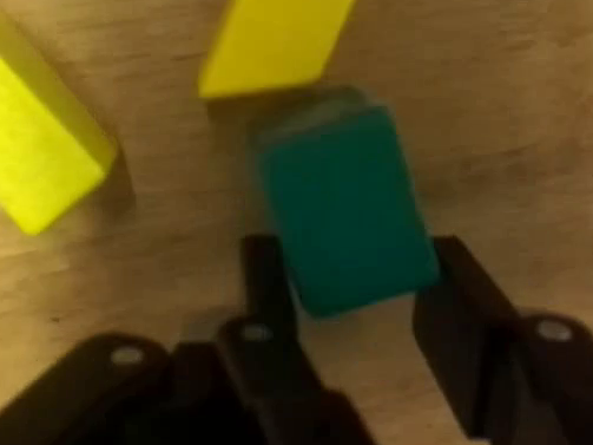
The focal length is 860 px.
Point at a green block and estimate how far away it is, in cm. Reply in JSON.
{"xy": [335, 180], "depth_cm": 14.4}
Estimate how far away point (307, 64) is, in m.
0.150
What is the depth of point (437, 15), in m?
0.168
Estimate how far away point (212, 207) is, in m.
0.179
